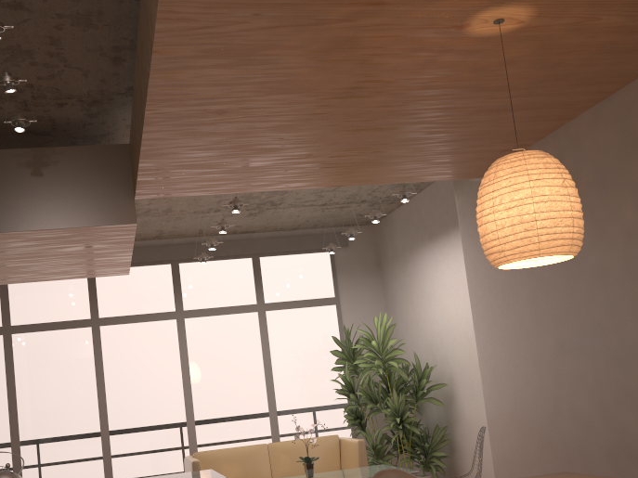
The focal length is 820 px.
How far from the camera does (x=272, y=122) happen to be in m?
4.44

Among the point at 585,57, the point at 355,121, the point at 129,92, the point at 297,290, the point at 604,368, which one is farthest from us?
the point at 297,290

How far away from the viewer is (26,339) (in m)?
9.41

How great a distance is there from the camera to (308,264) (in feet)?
34.4

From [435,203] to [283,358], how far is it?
2.79 meters

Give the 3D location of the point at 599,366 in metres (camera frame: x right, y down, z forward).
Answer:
(1.68, 0.77, 4.97)

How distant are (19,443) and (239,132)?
6251 millimetres

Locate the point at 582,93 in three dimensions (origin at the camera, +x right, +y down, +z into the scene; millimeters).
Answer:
(1439, -791, 4653)

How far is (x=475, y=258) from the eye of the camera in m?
6.48

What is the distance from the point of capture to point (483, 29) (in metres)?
3.62

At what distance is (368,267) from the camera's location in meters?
10.7

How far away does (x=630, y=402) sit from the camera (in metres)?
4.71

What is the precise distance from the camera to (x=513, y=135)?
529 centimetres

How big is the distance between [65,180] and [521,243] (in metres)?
3.45

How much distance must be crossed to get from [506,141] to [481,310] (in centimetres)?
155

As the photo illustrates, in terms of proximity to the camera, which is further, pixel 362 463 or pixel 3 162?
pixel 362 463

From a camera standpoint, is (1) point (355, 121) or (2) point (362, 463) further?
(2) point (362, 463)

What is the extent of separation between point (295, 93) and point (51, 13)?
1.33 meters

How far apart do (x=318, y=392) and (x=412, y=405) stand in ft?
4.14

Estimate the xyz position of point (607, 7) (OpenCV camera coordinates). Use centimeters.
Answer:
(120, -96, 358)

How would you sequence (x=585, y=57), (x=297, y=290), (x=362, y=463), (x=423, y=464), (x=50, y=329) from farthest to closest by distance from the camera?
(x=297, y=290), (x=50, y=329), (x=423, y=464), (x=362, y=463), (x=585, y=57)

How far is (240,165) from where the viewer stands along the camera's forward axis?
17.0ft

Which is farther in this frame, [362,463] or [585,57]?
[362,463]
